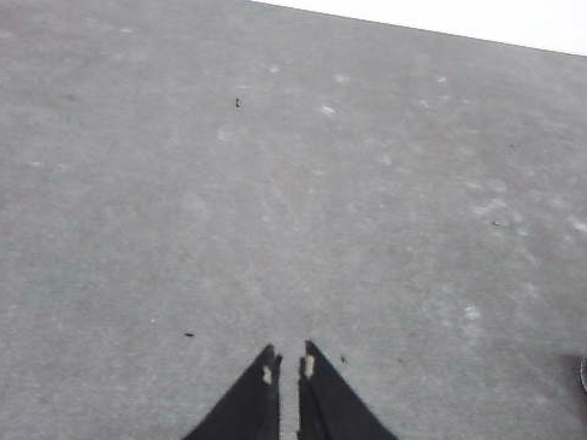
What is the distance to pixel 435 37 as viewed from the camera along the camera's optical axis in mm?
690

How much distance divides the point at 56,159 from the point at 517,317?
293mm

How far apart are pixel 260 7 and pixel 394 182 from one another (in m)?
0.372

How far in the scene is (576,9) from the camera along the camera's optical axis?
69.4 cm

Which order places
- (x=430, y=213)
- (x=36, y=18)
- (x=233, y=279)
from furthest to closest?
(x=36, y=18) > (x=430, y=213) > (x=233, y=279)

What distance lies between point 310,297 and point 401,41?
0.463 m

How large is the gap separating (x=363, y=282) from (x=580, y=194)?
228 millimetres

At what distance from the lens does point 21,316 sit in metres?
0.247

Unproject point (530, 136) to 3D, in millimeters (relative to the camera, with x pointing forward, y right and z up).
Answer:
(501, 214, 75)

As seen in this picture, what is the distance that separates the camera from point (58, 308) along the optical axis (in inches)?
10.03

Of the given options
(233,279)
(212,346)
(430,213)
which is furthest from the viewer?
(430,213)

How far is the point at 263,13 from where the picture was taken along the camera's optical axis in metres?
0.652

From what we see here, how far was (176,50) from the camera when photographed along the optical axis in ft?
1.715

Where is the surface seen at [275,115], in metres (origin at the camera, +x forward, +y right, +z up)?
(0.452, -0.015, 0.086)

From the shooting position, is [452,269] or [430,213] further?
[430,213]

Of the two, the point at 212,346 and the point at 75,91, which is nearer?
the point at 212,346

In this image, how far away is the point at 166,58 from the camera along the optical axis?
1.650 ft

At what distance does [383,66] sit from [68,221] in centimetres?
38.8

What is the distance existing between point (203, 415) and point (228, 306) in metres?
0.062

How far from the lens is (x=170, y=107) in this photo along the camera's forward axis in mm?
430

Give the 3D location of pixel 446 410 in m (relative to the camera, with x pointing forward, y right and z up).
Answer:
(0.246, 0.069, -0.086)

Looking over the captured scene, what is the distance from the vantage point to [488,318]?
0.982 ft

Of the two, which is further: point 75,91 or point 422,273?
point 75,91
